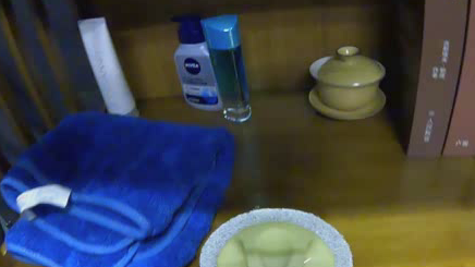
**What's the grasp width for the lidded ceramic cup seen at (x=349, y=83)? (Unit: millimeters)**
The real width of the lidded ceramic cup seen at (x=349, y=83) is roughly 67mm.

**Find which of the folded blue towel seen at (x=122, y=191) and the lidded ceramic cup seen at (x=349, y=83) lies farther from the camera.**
When the folded blue towel seen at (x=122, y=191) and the lidded ceramic cup seen at (x=349, y=83) are compared by camera distance, the farther is the lidded ceramic cup.

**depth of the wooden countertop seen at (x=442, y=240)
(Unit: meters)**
Relative to the camera, the wooden countertop seen at (x=442, y=240) sits at a depth of 0.253m.

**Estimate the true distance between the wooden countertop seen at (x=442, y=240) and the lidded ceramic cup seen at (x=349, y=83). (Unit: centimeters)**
Going straight from the wooden countertop seen at (x=442, y=240) to the lidded ceramic cup seen at (x=349, y=83) covers 19.9cm.

